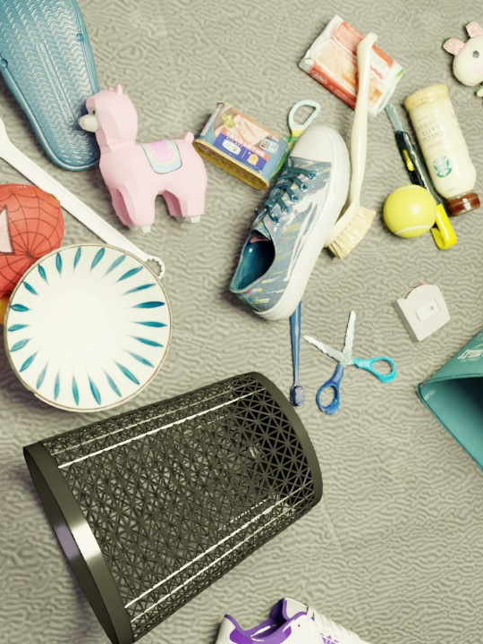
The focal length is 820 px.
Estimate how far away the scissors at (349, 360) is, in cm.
100.0
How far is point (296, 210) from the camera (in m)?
0.896
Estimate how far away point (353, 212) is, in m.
0.951
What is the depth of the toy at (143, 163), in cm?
89.9
